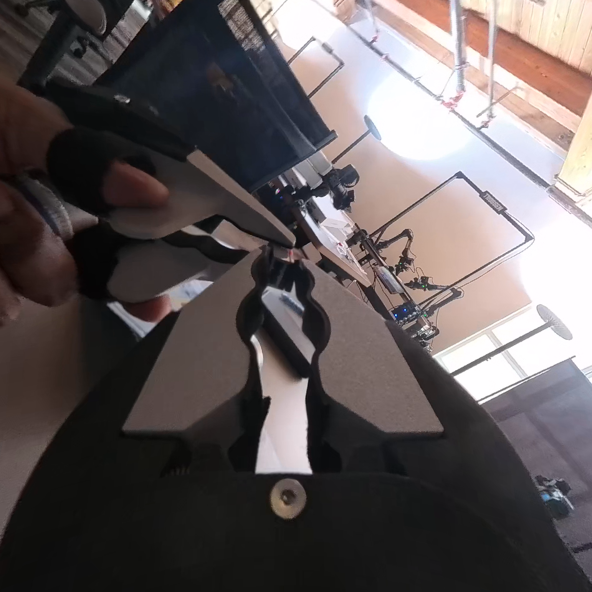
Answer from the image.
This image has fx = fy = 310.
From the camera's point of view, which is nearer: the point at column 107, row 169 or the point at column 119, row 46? the point at column 107, row 169
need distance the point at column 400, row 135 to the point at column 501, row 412 12.0 feet
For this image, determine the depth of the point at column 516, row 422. 9.8 feet
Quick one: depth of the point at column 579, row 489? 9.0 feet
